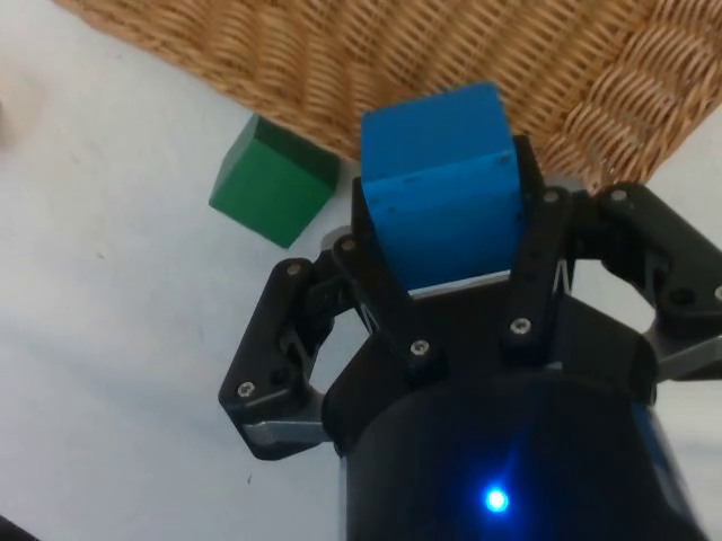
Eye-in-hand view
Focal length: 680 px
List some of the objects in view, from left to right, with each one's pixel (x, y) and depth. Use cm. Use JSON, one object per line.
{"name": "green block", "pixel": [273, 180], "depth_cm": 34.9}
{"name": "wicker basket", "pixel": [604, 91], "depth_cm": 34.6}

